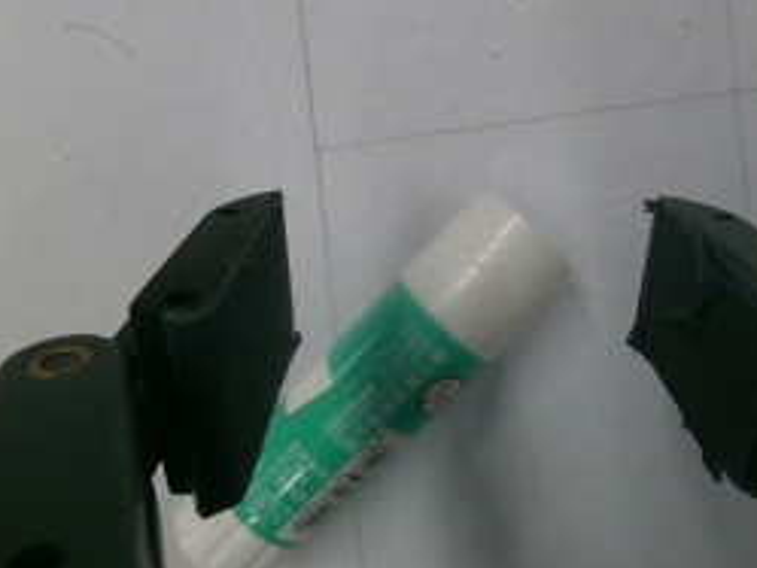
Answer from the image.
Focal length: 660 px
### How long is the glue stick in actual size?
Approx. 96 mm

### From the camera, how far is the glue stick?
Approx. 128 mm

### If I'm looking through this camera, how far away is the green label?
Approx. 129 mm

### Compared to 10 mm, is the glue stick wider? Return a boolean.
True

